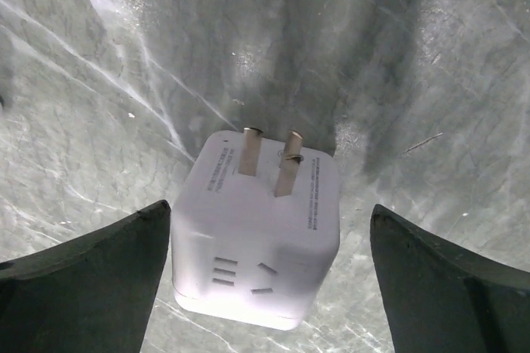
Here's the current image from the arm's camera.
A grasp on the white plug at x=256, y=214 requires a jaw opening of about 0.055 meters.
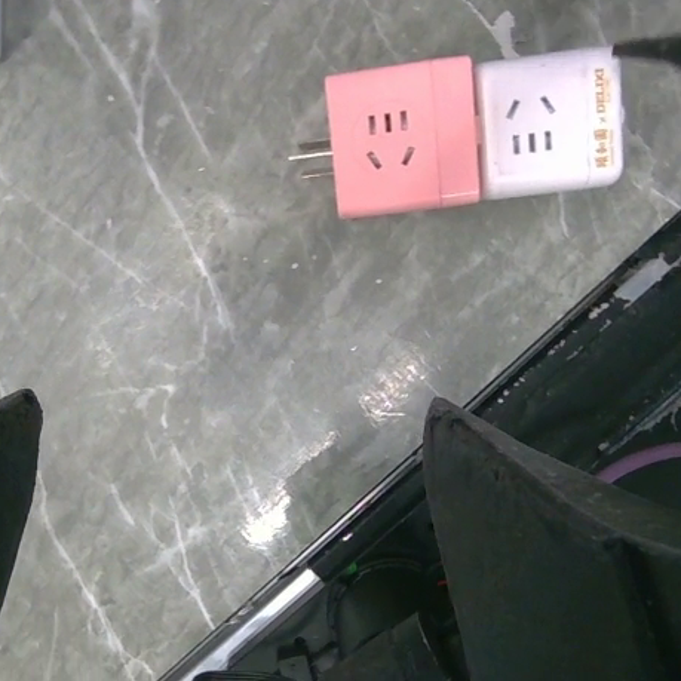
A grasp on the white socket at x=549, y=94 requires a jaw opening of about 0.056 meters.
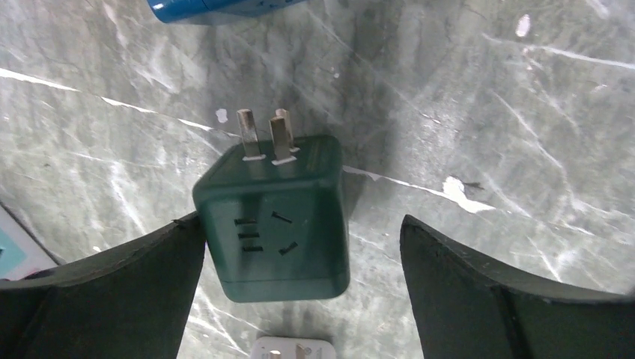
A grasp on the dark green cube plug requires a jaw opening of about 0.055 meters.
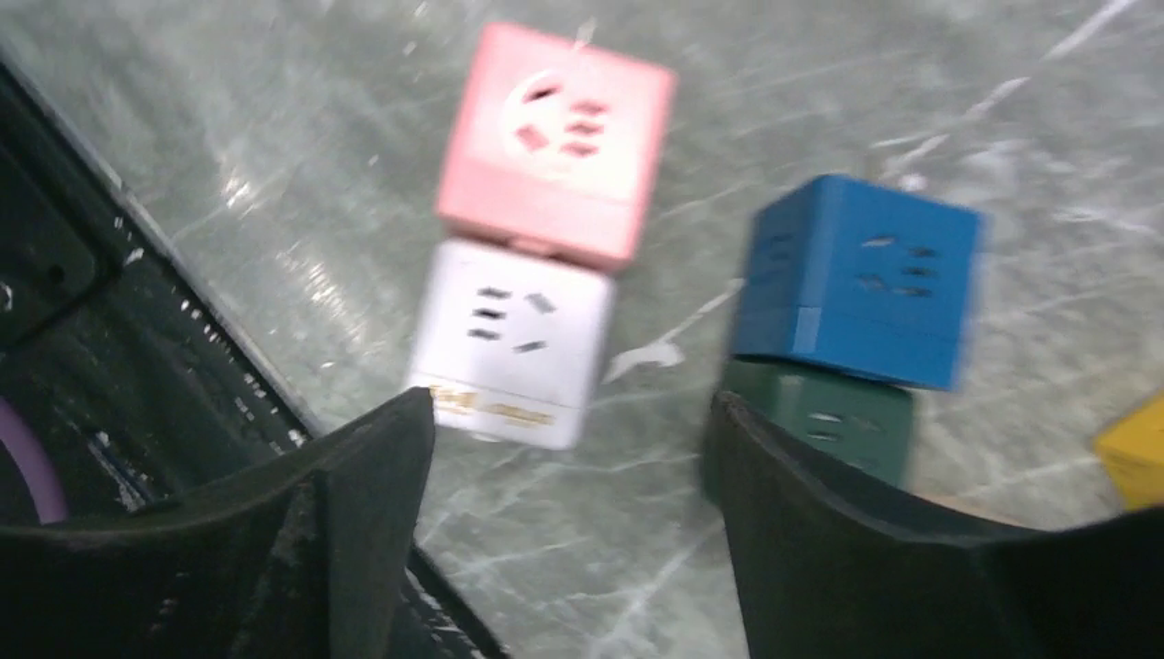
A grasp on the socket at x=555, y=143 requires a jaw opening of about 0.059 meters.
